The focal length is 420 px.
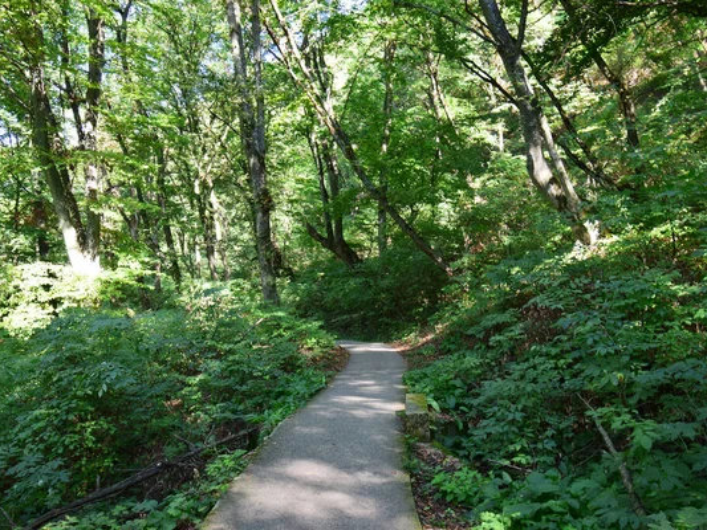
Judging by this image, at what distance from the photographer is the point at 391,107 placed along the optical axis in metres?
17.6

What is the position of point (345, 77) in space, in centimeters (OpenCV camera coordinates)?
(-36, -850, 1899)

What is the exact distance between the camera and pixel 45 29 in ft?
38.8

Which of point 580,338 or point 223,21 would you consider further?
point 223,21

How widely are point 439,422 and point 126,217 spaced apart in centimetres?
1695

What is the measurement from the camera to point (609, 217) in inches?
251

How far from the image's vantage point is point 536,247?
38.4ft

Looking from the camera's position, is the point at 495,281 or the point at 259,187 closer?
the point at 495,281

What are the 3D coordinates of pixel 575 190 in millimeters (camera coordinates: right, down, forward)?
(4968, -1680, 9390)

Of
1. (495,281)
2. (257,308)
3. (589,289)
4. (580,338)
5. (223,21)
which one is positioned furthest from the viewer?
(223,21)

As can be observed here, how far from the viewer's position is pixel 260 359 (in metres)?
7.55

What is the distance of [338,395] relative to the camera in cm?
714

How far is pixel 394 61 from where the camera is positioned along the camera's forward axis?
14.6 meters

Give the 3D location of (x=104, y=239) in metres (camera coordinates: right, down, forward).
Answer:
(-8.38, -0.87, 14.10)

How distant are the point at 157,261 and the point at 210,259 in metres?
2.05

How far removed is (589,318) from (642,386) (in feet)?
2.77

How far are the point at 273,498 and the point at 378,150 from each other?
12.9 m

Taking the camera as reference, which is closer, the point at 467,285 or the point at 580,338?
the point at 580,338

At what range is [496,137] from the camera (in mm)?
21847

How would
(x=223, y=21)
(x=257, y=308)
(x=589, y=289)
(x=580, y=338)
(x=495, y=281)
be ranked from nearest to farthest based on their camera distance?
(x=580, y=338) < (x=589, y=289) < (x=495, y=281) < (x=257, y=308) < (x=223, y=21)

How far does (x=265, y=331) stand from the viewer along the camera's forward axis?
912cm

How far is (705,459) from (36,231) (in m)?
22.8

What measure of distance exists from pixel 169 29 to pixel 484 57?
13145mm
